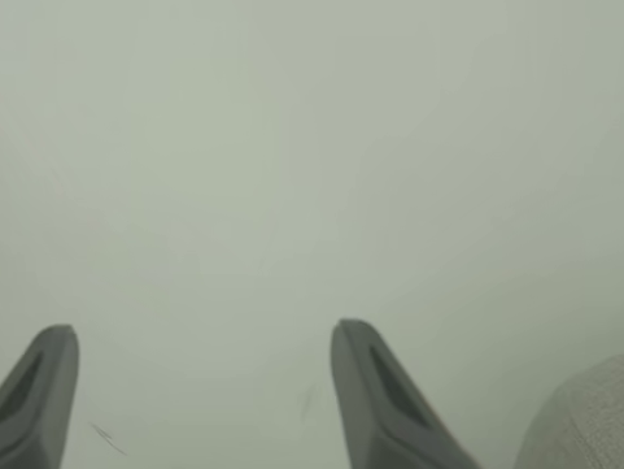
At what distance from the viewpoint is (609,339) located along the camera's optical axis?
72.6 cm

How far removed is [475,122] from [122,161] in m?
0.339

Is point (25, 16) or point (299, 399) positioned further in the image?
point (299, 399)

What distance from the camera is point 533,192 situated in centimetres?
68.3

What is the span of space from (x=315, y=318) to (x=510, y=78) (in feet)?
0.928

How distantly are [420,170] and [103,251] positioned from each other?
33.7cm

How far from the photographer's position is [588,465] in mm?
392

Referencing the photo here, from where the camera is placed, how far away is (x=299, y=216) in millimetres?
690

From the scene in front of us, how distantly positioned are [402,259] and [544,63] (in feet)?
0.674

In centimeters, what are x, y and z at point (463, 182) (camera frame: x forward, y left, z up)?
(68.1, -14.0, 4.5)

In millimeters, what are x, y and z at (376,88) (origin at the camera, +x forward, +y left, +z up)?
(656, -55, 129)

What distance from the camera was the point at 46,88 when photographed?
2.146 feet

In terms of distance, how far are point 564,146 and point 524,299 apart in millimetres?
151

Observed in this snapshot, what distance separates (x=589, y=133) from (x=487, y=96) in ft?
0.320

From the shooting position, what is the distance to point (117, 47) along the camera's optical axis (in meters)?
0.644

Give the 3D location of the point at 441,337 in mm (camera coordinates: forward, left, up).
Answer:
(728, -138, -112)

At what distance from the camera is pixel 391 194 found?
2.243 feet

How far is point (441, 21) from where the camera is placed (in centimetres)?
64.2

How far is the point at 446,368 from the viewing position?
2.430 ft
